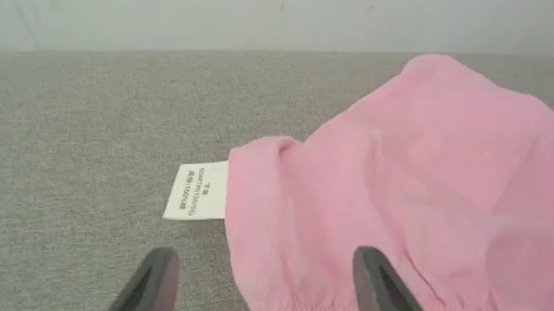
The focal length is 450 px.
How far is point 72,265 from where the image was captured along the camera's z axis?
179 millimetres

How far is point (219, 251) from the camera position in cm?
19.1

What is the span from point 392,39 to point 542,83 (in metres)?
0.202

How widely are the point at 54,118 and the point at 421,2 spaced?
44.3 cm

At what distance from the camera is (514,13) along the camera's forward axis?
58.8cm

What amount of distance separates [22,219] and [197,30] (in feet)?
1.185

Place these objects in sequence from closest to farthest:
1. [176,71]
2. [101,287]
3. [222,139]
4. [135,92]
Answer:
1. [101,287]
2. [222,139]
3. [135,92]
4. [176,71]

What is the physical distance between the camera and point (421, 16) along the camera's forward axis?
22.17 inches

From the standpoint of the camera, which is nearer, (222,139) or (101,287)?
(101,287)

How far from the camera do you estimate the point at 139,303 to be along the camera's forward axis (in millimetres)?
83

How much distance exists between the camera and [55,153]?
237mm

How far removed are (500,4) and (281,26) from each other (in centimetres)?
28.0

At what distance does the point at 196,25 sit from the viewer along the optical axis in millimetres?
512

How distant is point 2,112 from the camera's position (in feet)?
0.883

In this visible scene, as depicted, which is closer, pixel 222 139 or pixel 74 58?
pixel 222 139

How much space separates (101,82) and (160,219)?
15.1cm

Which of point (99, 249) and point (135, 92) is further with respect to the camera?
point (135, 92)

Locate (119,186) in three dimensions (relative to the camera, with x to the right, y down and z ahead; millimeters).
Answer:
(-76, 15, 219)

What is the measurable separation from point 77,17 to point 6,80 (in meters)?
0.197

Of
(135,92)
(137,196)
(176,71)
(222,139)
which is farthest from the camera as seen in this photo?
(176,71)

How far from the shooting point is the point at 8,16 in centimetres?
46.4

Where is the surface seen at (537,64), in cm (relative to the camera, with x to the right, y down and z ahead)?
(26.4, -9.2, 46.1)

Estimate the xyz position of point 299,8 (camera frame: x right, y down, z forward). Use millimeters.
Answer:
(26, -164, 524)
